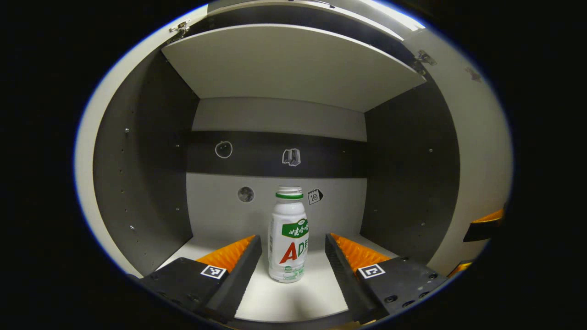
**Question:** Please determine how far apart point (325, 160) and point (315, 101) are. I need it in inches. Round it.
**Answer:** 7 inches

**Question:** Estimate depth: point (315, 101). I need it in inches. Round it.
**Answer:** 14 inches

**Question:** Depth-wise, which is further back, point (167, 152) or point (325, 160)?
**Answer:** point (325, 160)

